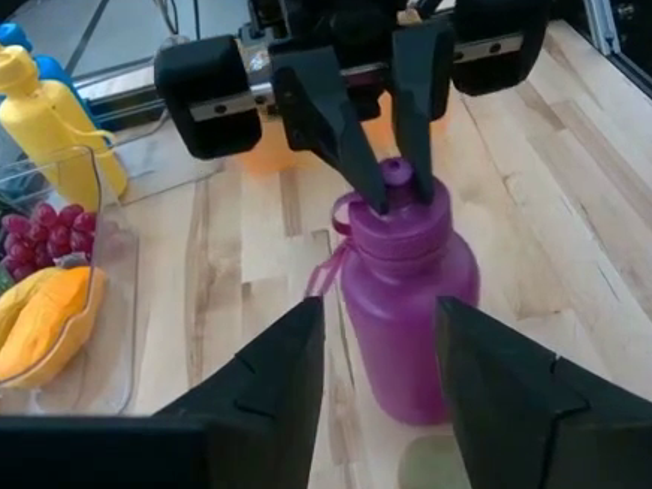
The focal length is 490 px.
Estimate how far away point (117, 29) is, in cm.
339.4
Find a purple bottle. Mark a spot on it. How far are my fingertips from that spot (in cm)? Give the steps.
Where the fingertips would meet: pixel (382, 313), depth ≈ 11.0 cm
Purple bottle: pixel (406, 302), depth ≈ 22.9 cm
Forward = object depth - fingertip depth = 22.9 - 11.0 = 11.9 cm
Right of the fingertips ≈ 2.2 cm
Down from the fingertips ≈ 1.6 cm
Total distance = sqrt(forward^2 + right^2 + down^2) = sqrt(11.9^2 + 2.2^2 + 1.6^2) = 12.2 cm
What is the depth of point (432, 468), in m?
0.275
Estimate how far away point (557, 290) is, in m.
0.380
